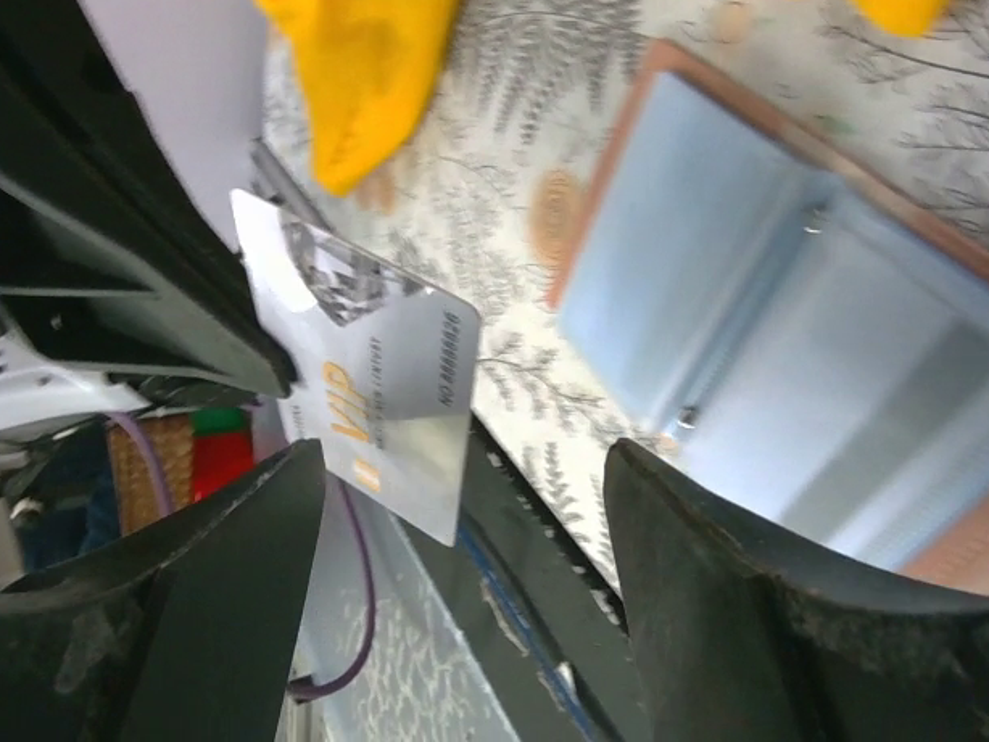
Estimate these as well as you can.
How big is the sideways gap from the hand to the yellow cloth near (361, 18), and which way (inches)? Left: 2.2 in.
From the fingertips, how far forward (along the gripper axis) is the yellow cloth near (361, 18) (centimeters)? About 29.7 cm.
